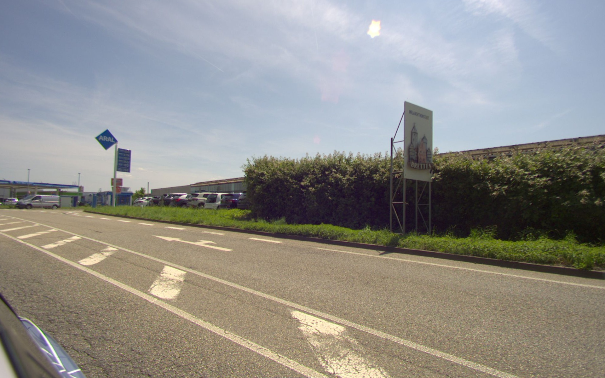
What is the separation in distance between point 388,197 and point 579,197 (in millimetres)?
5170

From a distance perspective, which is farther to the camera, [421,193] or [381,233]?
[421,193]

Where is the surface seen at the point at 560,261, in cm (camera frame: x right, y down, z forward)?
(493, 135, 591)

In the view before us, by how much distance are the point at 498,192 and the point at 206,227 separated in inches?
444

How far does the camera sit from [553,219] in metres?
8.06

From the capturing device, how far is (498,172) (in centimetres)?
957

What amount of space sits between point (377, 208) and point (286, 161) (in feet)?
18.7

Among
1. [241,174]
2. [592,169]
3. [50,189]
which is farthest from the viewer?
[50,189]

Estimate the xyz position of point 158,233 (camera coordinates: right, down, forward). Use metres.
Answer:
(-5.95, 1.88, 13.40)

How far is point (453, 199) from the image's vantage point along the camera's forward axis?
10601mm

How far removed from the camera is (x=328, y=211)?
12.6 metres

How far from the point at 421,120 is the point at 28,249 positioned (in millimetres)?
12376

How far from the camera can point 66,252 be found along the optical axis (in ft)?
27.8

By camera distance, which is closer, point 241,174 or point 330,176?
point 330,176

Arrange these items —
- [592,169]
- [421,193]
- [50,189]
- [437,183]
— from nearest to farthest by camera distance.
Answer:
[592,169] < [437,183] < [421,193] < [50,189]

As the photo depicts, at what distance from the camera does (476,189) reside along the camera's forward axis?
9928 millimetres

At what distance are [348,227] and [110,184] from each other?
30831mm

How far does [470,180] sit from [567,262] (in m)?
4.37

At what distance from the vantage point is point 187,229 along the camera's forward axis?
15.0 m

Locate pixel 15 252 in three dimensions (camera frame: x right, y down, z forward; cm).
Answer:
(-783, 174, 871)

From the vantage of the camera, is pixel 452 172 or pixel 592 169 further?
pixel 452 172

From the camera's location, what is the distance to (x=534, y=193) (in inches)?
318

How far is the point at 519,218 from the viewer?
30.9 feet
